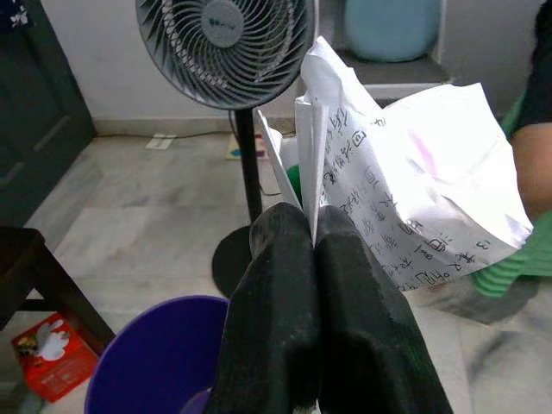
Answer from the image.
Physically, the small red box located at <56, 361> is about 16 centimetres in length.
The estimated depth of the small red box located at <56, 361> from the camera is 74 centimetres.
